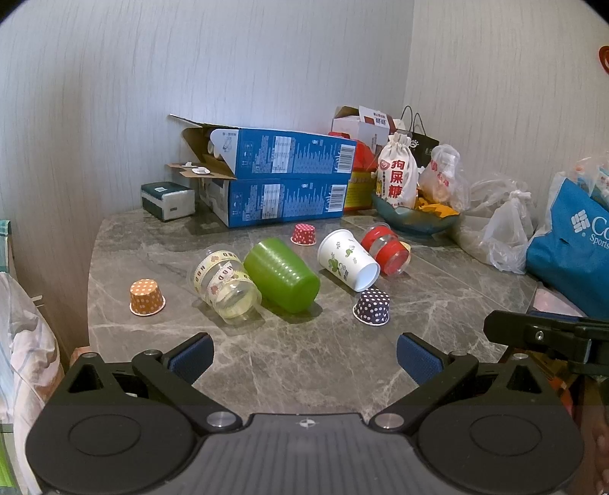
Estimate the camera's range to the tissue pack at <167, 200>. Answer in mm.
562 mm from the camera.

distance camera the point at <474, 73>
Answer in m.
Somewhere near 0.788 m.

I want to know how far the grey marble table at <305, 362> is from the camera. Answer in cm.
Roughly 27.2 cm from the viewpoint.

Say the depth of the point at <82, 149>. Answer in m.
Somewhere near 0.499 m.

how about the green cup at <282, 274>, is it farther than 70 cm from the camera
no

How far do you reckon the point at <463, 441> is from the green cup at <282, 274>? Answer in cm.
My estimate is 29.1 cm.

